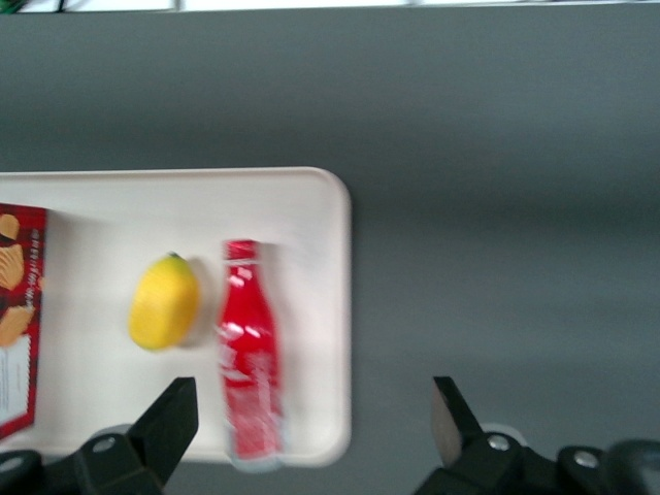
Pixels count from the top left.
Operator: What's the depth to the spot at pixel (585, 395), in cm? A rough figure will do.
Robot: 36 cm
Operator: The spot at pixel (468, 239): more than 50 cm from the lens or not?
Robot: no
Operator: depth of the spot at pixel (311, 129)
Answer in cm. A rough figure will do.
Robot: 38 cm
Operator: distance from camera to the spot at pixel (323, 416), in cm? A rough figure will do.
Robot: 37 cm
